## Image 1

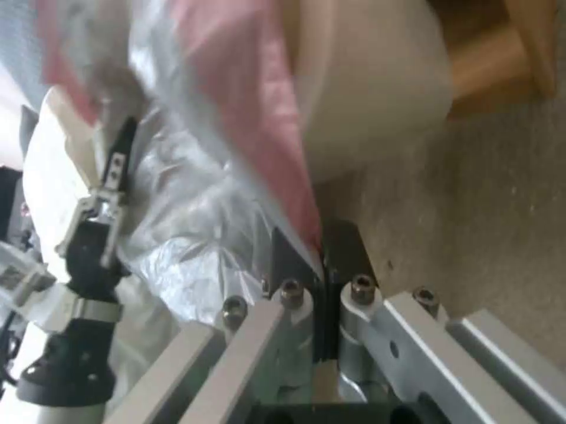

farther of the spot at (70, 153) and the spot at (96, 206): The spot at (70, 153)
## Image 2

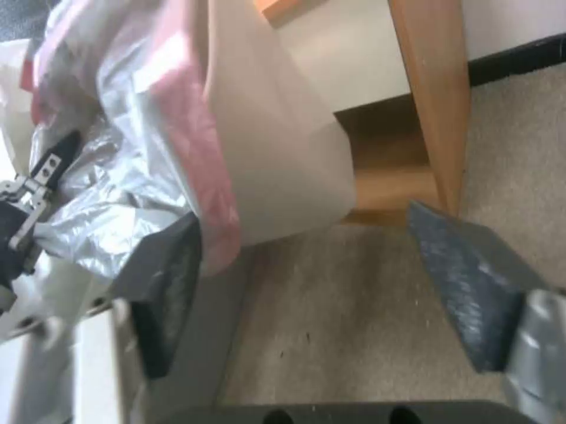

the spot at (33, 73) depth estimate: 0.248 metres
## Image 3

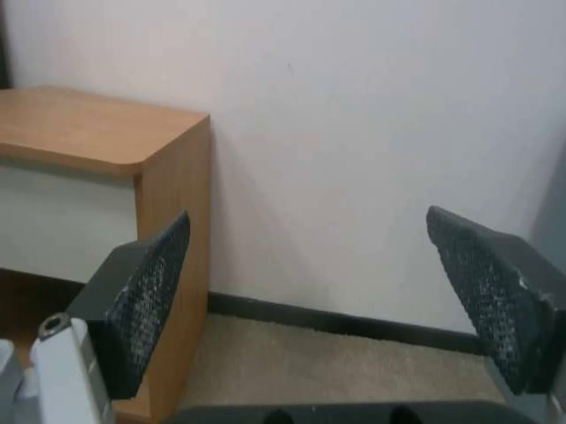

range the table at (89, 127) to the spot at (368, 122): 0.560 metres
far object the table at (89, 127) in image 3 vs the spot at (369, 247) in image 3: The spot at (369, 247) in image 3
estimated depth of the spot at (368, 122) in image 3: 0.667 metres
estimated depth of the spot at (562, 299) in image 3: 0.070 metres
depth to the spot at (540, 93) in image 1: 0.462 metres
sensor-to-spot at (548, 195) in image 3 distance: 0.709 metres
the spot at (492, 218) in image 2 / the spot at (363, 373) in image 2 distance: 0.327 metres
